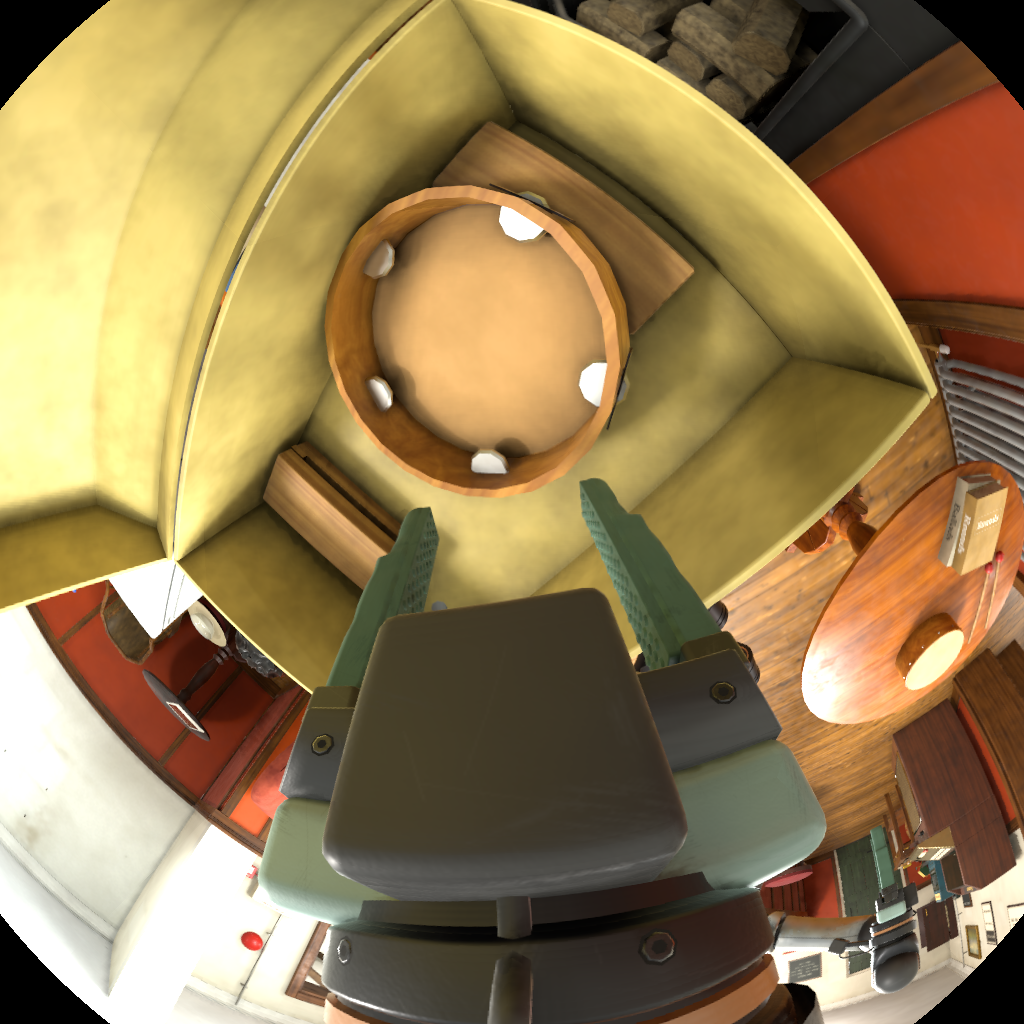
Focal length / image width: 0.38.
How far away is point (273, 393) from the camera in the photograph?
22.1cm

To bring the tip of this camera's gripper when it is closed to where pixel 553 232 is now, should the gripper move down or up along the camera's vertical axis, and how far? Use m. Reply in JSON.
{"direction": "up", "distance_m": 0.118}

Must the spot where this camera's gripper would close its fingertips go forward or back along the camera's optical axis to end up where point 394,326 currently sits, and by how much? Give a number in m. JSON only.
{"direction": "forward", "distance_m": 0.067}

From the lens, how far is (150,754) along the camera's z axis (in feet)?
4.384

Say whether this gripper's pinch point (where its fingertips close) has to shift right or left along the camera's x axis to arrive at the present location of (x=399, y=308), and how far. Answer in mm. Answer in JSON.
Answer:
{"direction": "left", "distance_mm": 71}

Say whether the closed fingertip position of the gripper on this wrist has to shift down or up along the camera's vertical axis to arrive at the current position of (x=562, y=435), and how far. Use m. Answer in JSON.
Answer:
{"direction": "up", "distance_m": 0.047}

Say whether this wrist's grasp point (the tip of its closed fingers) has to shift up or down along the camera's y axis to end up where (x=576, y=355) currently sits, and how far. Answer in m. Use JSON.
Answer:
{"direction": "up", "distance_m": 0.087}

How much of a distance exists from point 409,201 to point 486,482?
0.555ft

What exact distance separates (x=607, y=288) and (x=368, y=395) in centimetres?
17.3

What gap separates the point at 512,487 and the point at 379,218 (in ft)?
0.557

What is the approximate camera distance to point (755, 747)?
0.042m

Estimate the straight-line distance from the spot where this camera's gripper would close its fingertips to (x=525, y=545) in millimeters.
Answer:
142

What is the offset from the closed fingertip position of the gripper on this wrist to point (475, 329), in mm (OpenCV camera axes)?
(-20, -109, 49)

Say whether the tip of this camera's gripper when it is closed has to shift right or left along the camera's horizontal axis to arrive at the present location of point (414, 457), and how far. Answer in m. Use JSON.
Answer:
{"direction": "left", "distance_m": 0.064}

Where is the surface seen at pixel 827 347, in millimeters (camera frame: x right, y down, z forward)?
(166, -86, 146)

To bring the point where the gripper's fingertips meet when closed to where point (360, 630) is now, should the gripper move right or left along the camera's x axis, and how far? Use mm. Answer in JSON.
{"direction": "left", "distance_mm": 39}

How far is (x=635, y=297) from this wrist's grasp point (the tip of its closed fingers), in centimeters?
13.2

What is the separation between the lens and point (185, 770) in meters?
1.472

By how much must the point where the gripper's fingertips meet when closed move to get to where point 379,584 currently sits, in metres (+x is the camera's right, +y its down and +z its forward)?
(-0.039, 0.023, -0.053)

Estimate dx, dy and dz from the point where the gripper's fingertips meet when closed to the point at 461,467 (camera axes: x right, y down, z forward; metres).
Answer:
(-0.032, -0.029, 0.092)
